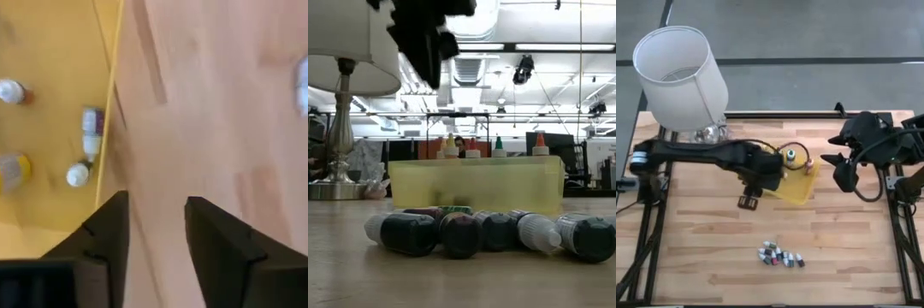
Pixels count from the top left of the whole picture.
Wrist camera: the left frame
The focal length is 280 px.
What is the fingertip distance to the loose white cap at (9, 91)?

6.8 inches

